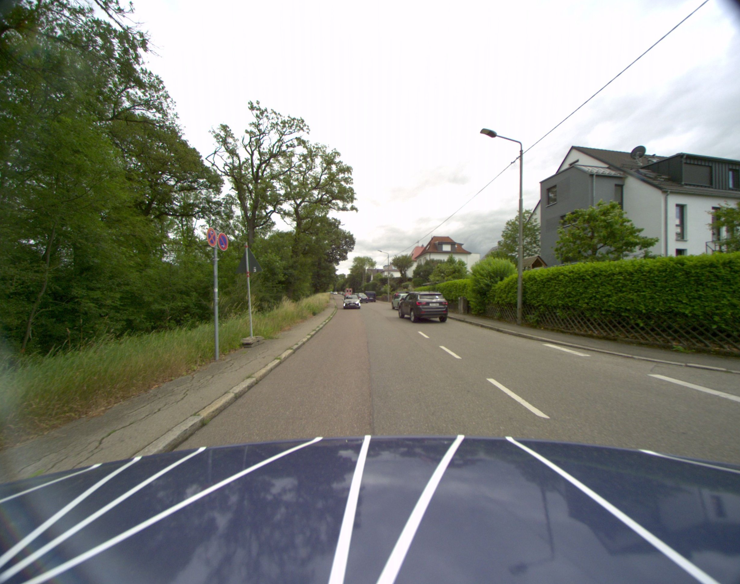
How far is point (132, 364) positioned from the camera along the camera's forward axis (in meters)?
4.24

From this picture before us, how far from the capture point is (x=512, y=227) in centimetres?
2630

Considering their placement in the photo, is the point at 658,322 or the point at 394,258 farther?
the point at 394,258

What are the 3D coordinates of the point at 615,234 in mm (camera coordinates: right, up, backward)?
(9374, 2192, -10629)

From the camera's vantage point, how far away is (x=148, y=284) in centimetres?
1582

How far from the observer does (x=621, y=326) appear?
7.94m

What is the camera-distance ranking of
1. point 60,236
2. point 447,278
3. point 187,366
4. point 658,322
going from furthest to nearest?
1. point 447,278
2. point 60,236
3. point 658,322
4. point 187,366

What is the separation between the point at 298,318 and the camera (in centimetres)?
1463

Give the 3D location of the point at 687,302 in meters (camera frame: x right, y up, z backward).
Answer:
(7.86, -0.28, -6.86)

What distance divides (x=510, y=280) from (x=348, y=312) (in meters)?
13.5

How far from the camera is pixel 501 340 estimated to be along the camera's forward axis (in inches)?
375

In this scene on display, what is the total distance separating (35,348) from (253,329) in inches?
338

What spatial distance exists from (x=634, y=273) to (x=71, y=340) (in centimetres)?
2002

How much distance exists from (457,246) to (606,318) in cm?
5216

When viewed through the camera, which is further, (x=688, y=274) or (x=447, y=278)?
(x=447, y=278)

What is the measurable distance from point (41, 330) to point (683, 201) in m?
34.5

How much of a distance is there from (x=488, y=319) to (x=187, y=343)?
1342cm

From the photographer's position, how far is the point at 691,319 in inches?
267

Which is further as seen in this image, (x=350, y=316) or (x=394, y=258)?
(x=394, y=258)

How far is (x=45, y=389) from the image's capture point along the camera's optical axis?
10.3 ft

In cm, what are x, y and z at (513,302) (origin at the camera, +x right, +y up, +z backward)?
(645, -49, -1245)

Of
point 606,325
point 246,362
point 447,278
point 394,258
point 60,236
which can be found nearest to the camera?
point 246,362

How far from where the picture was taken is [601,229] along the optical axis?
35.5 feet
